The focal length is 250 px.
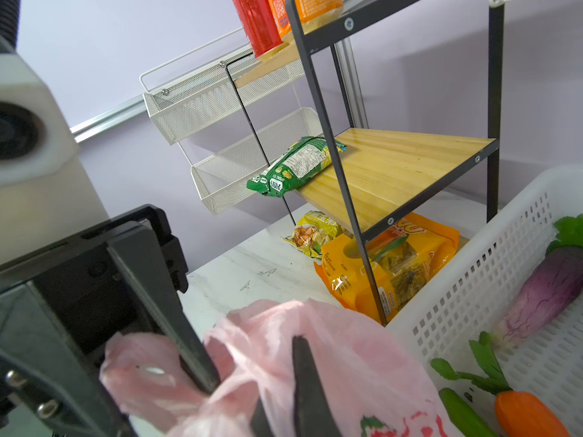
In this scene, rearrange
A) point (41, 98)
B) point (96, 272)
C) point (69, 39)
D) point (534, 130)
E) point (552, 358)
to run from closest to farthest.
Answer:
point (41, 98) < point (96, 272) < point (552, 358) < point (534, 130) < point (69, 39)

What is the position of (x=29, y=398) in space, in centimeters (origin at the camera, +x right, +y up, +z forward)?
(-10.1, -6.5, 9.5)

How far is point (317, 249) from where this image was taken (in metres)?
0.482

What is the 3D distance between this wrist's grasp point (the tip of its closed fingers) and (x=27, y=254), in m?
0.120

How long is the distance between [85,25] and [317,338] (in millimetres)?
699

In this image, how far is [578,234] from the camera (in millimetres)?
300

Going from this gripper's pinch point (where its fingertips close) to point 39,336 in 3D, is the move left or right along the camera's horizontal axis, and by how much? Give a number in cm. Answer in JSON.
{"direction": "left", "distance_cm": 8.6}

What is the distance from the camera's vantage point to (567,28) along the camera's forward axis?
0.284 m

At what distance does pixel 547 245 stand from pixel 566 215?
43mm

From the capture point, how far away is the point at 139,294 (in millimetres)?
106

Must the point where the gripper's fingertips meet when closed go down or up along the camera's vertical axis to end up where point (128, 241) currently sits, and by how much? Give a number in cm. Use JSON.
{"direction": "up", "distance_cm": 3.8}

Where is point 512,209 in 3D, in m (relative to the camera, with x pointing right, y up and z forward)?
(0.259, 0.010, 0.289)

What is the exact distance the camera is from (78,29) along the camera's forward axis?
473 millimetres

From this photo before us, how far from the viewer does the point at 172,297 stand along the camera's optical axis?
108mm

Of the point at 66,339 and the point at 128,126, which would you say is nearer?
the point at 66,339

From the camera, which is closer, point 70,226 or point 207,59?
point 70,226

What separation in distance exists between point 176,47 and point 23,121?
1.894ft

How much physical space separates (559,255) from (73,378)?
0.439 m

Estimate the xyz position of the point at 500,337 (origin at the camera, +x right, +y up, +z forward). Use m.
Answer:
(0.226, -0.121, 0.272)

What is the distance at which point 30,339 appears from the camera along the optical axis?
0.084 m

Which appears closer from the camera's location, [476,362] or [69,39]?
[476,362]

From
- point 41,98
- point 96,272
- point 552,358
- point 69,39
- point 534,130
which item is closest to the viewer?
point 41,98

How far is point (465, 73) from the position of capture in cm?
41.1

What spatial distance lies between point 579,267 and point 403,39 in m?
0.447

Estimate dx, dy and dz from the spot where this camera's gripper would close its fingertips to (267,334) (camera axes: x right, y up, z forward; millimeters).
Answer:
(-6, 9, -8)

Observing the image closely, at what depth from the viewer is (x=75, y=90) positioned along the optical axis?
504 mm

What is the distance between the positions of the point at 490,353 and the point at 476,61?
39.8cm
